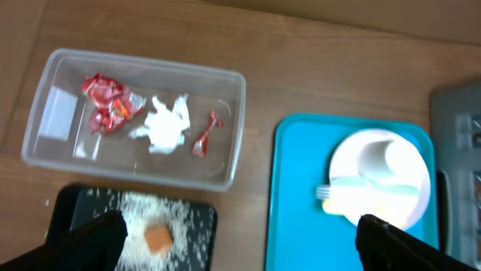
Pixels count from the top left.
Operator: Tell me the along-axis distance from the gripper's tips to the black tray at (204,241).
Robot: 235 millimetres
Operator: Exercise: find the lateral displacement from the fingertips to the black tray at (204,241).
Robot: 65 millimetres to the left
Operator: Gripper frame: the black tray at (204,241)'s up/down offset from the tool axis?
Robot: 285 millimetres down
